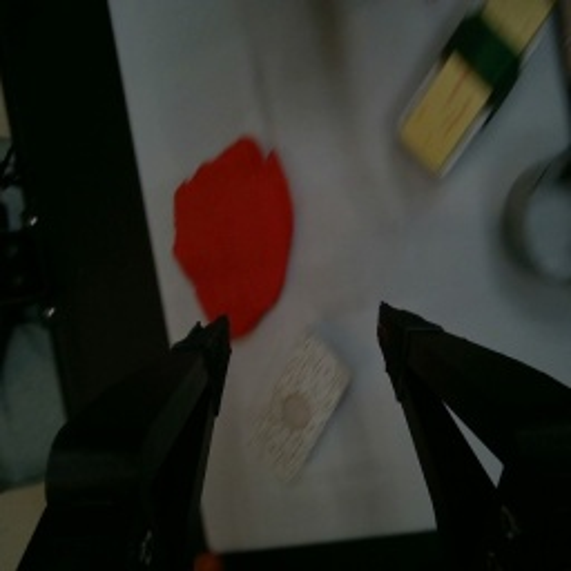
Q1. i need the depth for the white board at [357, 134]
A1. 9.6in

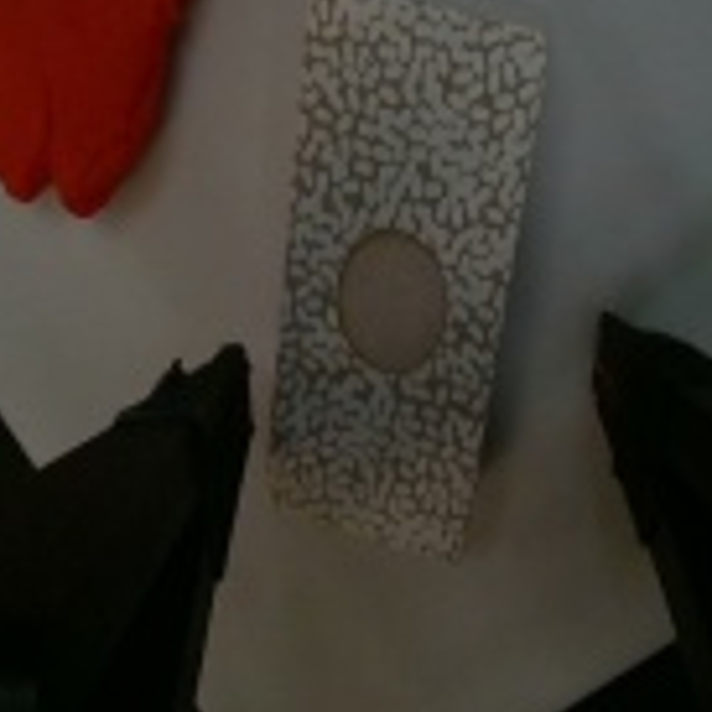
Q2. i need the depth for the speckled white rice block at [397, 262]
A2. 5.2in

